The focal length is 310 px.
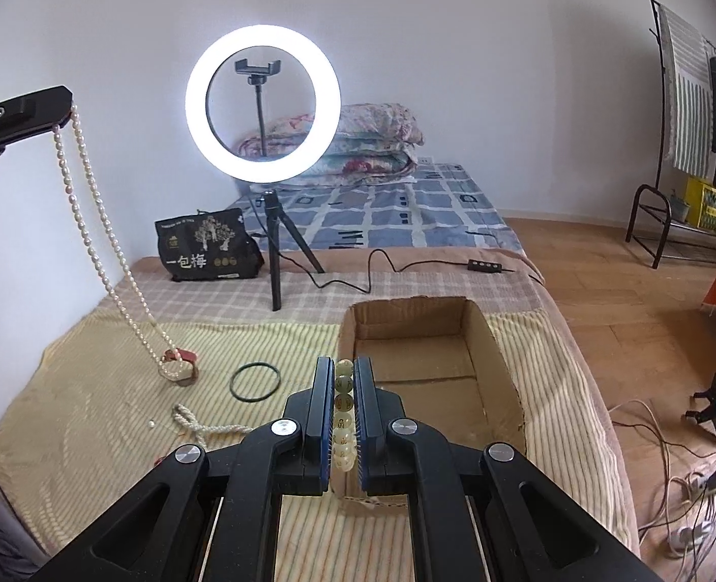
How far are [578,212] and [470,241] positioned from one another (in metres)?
1.40

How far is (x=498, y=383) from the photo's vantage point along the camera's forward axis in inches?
11.80

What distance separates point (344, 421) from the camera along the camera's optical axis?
0.391ft

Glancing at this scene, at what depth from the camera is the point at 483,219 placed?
33.02 inches

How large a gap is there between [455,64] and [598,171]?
103.0 cm

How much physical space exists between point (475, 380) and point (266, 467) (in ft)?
1.11

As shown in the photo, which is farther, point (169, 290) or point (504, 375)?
point (169, 290)

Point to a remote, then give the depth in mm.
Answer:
(486, 266), 567 mm

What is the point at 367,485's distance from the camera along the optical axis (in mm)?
68

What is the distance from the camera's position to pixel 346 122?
40.95 inches

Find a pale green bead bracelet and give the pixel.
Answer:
(342,419)

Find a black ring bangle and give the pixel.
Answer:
(255, 381)

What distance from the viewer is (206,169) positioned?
3.291ft

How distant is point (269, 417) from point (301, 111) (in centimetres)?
158.1

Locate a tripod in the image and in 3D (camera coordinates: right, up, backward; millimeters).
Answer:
[274, 252], at (-142, 65, -517)

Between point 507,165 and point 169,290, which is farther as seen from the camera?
point 507,165

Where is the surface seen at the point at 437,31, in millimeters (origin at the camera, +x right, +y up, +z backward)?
(417, 1283, -1123)

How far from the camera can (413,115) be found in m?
1.41

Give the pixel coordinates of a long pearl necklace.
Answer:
(86, 233)

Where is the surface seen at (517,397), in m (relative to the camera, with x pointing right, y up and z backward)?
(0.152, -0.101, -0.259)

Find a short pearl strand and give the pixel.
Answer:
(221, 430)

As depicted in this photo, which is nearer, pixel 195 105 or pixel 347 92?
pixel 195 105

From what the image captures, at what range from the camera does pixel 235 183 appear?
1218 millimetres
